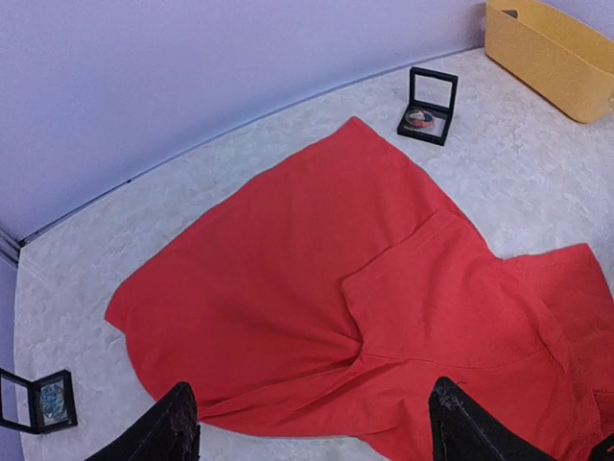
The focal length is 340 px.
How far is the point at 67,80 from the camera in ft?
1.15

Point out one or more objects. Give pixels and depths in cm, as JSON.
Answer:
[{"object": "small reddish brooch", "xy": [419, 119], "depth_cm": 44.8}]

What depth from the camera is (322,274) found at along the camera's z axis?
34.5cm

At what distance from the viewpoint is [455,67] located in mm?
545

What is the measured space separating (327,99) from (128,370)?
0.48 m

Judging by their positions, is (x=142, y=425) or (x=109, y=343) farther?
(x=109, y=343)

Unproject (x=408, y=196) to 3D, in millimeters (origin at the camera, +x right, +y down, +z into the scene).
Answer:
(118, -41, 387)

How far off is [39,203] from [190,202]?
30.3 centimetres

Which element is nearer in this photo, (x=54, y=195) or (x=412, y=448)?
(x=412, y=448)

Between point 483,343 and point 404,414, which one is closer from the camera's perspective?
point 404,414

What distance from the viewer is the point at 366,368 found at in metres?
0.28

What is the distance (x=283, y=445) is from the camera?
0.26m

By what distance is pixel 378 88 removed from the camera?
527 millimetres

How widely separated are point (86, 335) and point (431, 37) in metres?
0.76

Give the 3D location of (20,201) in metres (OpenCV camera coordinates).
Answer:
(-0.488, -0.051, 0.429)

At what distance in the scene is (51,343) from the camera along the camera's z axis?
0.34 m

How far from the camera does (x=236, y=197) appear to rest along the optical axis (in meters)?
0.42

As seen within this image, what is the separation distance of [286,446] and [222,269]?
0.647ft
